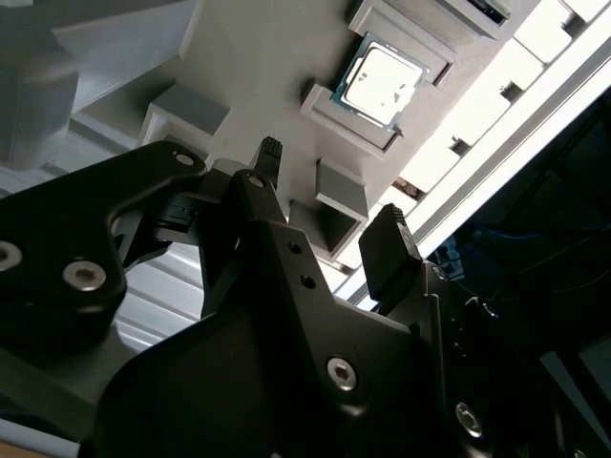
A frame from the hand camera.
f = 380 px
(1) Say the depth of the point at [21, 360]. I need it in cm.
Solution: Roughly 5.9 cm.
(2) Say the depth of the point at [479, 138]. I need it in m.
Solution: It's 0.228 m away.
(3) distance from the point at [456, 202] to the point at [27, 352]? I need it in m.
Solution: They're about 0.245 m apart.
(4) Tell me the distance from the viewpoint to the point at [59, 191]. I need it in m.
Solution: Estimated at 0.079 m.
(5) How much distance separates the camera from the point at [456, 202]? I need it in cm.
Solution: 25.3 cm or so.
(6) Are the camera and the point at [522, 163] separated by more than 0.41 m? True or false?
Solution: false
